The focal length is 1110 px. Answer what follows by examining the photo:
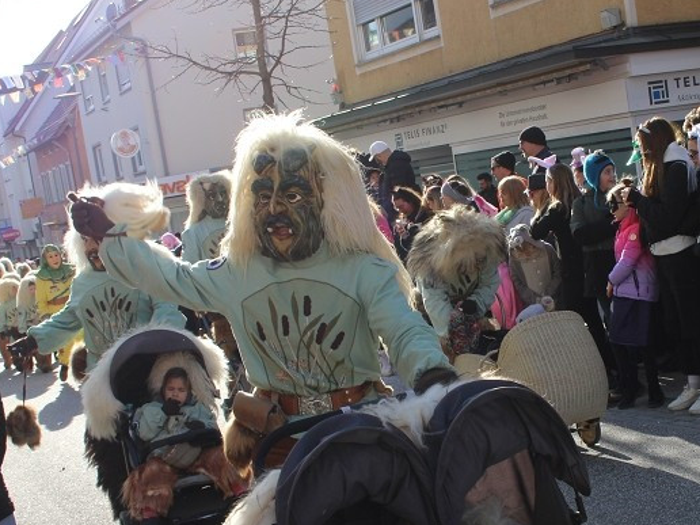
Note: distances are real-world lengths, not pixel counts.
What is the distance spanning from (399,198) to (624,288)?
2708 mm

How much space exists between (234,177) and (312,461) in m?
1.61

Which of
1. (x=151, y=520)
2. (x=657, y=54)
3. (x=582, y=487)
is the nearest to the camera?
(x=582, y=487)

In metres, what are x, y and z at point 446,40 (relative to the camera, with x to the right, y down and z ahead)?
(1.66, -3.77, 19.01)

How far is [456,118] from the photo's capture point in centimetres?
1861

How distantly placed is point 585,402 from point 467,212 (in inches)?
60.8

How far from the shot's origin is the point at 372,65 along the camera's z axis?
21.7 meters

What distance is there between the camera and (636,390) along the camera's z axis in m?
8.60

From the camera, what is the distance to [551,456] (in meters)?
3.33

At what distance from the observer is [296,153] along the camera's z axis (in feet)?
14.0

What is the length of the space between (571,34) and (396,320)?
1262 centimetres

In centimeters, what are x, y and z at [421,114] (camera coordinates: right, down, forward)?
(126, -258, 1957)

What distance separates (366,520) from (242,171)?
157cm

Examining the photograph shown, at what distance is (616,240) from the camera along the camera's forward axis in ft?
27.3

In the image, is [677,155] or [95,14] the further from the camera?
[95,14]

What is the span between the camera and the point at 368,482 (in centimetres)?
318

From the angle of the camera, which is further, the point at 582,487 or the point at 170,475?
the point at 170,475

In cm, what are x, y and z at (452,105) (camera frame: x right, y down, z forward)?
(170, -259, 1839)

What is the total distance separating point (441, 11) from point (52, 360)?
11.3 meters

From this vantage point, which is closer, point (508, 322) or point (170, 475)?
point (170, 475)

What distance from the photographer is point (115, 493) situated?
23.2ft

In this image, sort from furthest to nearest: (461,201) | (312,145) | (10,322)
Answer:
1. (10,322)
2. (461,201)
3. (312,145)

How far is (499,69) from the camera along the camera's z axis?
1641cm
